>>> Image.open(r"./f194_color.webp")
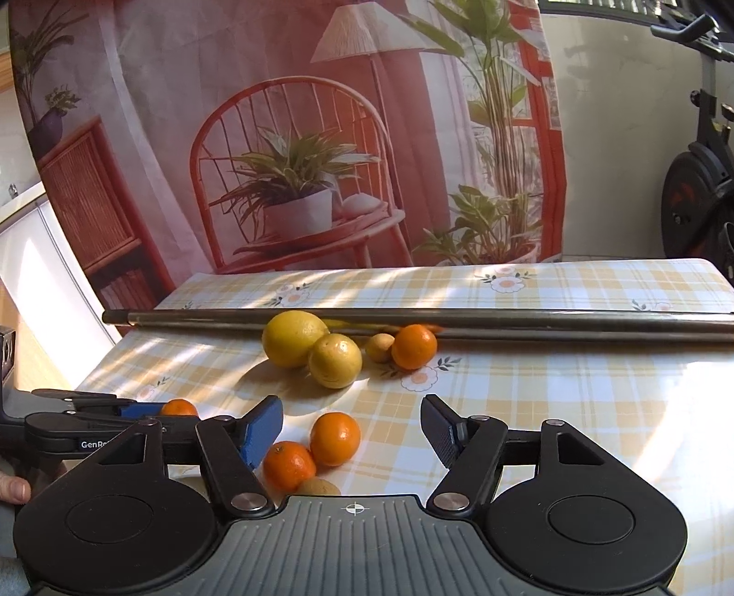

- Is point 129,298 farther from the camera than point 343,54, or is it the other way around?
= point 129,298
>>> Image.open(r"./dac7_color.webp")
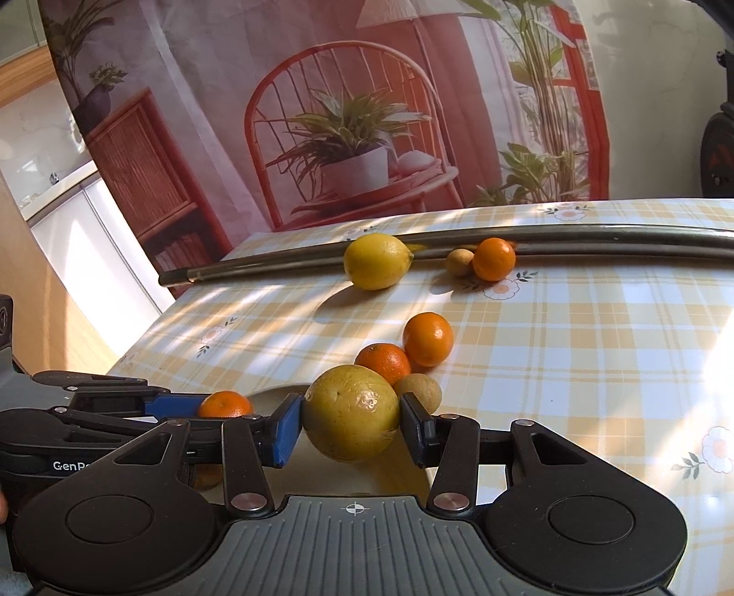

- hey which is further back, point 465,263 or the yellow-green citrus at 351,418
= point 465,263
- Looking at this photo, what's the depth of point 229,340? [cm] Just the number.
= 34.7
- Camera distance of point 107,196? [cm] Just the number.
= 96.8
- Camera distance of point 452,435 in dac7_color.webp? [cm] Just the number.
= 8.5
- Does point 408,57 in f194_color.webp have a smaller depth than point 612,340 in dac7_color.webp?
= No
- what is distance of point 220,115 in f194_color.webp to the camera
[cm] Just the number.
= 52.9
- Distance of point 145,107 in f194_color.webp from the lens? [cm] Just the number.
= 47.2
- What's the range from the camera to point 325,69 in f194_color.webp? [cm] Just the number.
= 53.9
